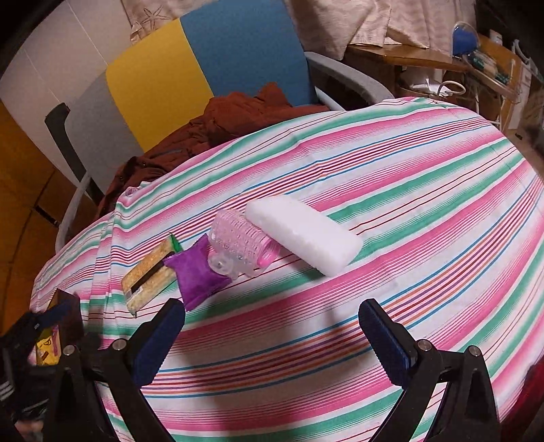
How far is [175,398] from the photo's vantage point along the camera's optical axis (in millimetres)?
148

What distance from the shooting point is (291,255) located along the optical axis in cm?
19.9

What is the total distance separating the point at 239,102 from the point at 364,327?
36.5 cm

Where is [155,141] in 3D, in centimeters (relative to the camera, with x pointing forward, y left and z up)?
(70.3, 47.8, 40.1)

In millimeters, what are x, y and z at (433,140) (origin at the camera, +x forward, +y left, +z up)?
(213, -238, 143)

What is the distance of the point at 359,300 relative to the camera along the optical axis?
0.159 meters

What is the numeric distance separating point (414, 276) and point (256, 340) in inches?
5.96

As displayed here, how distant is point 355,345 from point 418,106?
0.394 metres

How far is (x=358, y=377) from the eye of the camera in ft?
0.419

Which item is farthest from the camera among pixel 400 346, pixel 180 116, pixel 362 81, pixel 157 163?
pixel 180 116

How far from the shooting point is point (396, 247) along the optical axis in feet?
0.558

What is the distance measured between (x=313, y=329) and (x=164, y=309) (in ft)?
0.390

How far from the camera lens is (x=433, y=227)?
165 millimetres

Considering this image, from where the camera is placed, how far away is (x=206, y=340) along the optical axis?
178 millimetres

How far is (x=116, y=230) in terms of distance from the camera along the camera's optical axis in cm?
27.2

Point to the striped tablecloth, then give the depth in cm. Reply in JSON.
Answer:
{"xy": [390, 190], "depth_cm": 19.9}

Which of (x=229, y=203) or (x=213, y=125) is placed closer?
(x=229, y=203)

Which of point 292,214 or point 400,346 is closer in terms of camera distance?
point 400,346
